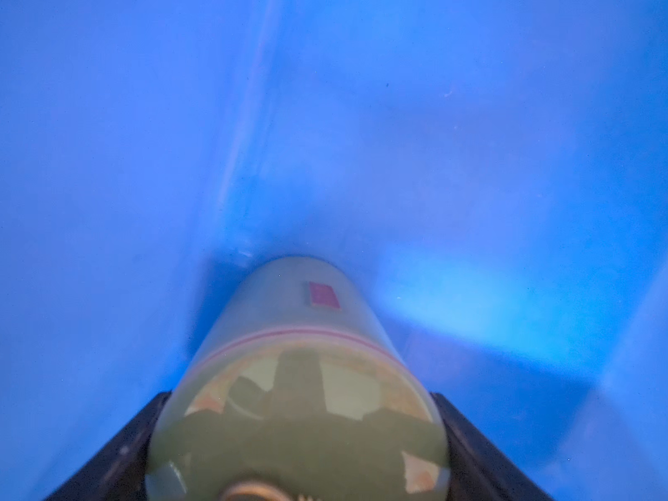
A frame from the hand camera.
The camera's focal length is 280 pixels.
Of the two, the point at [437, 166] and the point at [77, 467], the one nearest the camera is the point at [77, 467].
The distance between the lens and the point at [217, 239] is 13.9 centimetres.
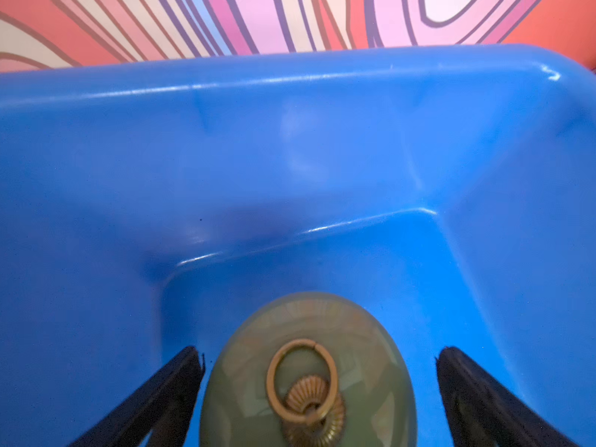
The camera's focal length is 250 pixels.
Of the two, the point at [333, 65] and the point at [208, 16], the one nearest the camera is the point at [333, 65].
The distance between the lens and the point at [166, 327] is 18.0 centimetres.
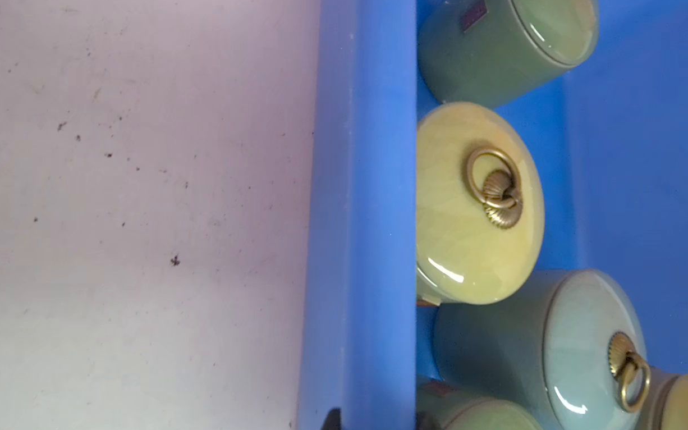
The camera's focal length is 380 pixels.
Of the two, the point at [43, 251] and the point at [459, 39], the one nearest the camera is the point at [43, 251].
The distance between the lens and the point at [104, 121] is 18.1 centimetres.
